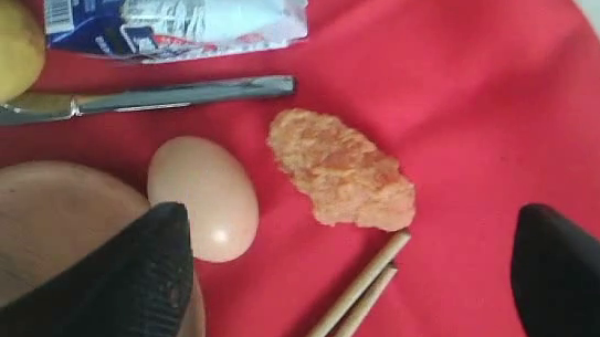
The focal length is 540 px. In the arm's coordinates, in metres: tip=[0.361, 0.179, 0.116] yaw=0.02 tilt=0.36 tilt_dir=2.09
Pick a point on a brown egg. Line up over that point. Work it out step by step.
Brown egg: at (193, 172)
Where the gripper would land: (397, 157)
Gap right in the picture ≈ -0.083 m
Gap up in the picture ≈ -0.006 m
Picture right, in the arm's axes = (cos(yaw), sin(yaw)) = (cos(0.02), sin(0.02)) = (1.000, 0.020)
Picture up, in the arm's axes = (-sin(yaw), cos(yaw)) = (-0.020, 1.000)
Move = gap right * picture right + gap up * picture up = -0.083 * (1.000, 0.020) + (-0.006) * (-0.020, 1.000) = (-0.083, -0.008) m
Goal = tip + move = (0.361, 0.179) + (-0.083, -0.008) = (0.278, 0.171) m
Distance to move = sqrt((-0.083)^2 + (-0.008)^2) = 0.083 m
Already lined up (within 0.02 m)? 0.083 >= 0.02, so no
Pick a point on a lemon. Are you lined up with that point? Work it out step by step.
Lemon: at (22, 43)
Where the gripper would land: (397, 157)
Gap right in the picture ≈ -0.169 m
Gap up in the picture ≈ 0.046 m
Picture right, in the arm's axes = (cos(yaw), sin(yaw)) = (cos(0.02), sin(0.02)) = (1.000, 0.020)
Picture up, in the arm's axes = (-sin(yaw), cos(yaw)) = (-0.020, 1.000)
Move = gap right * picture right + gap up * picture up = -0.169 * (1.000, 0.020) + 0.046 * (-0.020, 1.000) = (-0.170, 0.043) m
Goal = tip + move = (0.361, 0.179) + (-0.170, 0.043) = (0.191, 0.222) m
Distance to move = sqrt((-0.170)^2 + 0.043^2) = 0.175 m
Lined up (within 0.02 m)? 0.175 >= 0.02, so no
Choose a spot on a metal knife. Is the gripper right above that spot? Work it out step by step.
Metal knife: at (32, 107)
Where the gripper would land: (397, 157)
Gap right in the picture ≈ -0.181 m
Gap up in the picture ≈ 0.016 m
Picture right, in the arm's axes = (cos(yaw), sin(yaw)) = (cos(0.02), sin(0.02)) = (1.000, 0.020)
Picture up, in the arm's axes = (-sin(yaw), cos(yaw)) = (-0.020, 1.000)
Move = gap right * picture right + gap up * picture up = -0.181 * (1.000, 0.020) + 0.016 * (-0.020, 1.000) = (-0.181, 0.012) m
Goal = tip + move = (0.361, 0.179) + (-0.181, 0.012) = (0.180, 0.191) m
Distance to move = sqrt((-0.181)^2 + 0.012^2) = 0.181 m
Lined up (within 0.02 m)? 0.181 >= 0.02, so no
